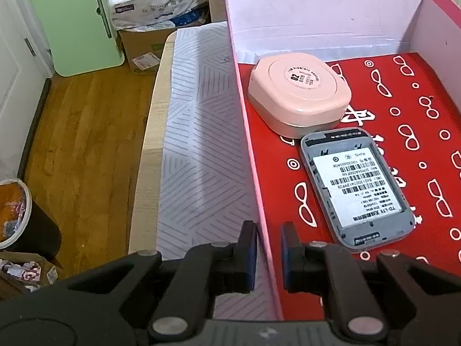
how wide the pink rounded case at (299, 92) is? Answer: 8.1 centimeters wide.
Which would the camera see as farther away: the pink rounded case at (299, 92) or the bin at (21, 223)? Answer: The bin lies farther out.
